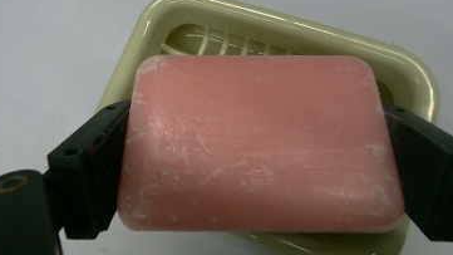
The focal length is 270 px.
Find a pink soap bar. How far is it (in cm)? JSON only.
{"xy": [259, 153], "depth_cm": 7.0}
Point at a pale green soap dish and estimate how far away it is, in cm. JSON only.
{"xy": [193, 23], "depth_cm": 12.7}
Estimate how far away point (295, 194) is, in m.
0.067
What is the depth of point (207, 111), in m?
0.076
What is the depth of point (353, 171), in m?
0.069
